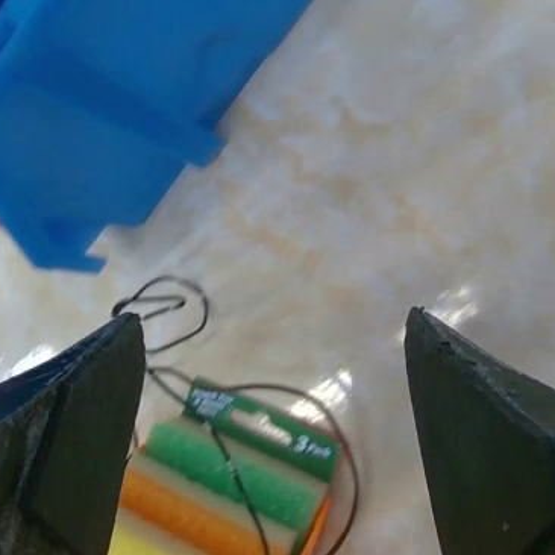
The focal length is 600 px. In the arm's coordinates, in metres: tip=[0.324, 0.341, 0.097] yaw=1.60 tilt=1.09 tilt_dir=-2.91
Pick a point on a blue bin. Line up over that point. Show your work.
Blue bin: pixel (90, 65)
Where the gripper would land: (353, 336)
Offset right in the picture ≈ -0.057 m
Offset up in the picture ≈ 0.077 m
Picture right, in the arm's axes = (cos(yaw), sin(yaw)) = (cos(1.60), sin(1.60)) = (-0.029, 1.000)
Picture up, in the arm's axes = (-sin(yaw), cos(yaw)) = (-1.000, -0.029)
Move = offset right × picture right + offset up × picture up = -0.057 × (-0.029, 1.000) + 0.077 × (-1.000, -0.029) = (-0.075, -0.059) m
Target = tip + move = (0.324, 0.341) + (-0.075, -0.059) = (0.249, 0.282) m
Length of the move = √((-0.075)² + (-0.059)²) = 0.095 m
Lined up before the move (within 0.02 m)? 0.095 ≥ 0.02, so no
